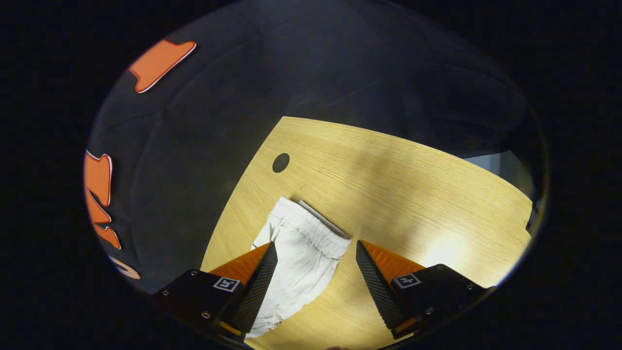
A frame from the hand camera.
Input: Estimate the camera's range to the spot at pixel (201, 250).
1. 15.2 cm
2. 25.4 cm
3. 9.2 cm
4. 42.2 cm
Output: 4
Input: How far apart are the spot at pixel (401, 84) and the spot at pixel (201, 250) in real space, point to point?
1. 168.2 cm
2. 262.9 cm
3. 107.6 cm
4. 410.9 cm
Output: 3
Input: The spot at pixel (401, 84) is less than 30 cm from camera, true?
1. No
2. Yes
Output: 1
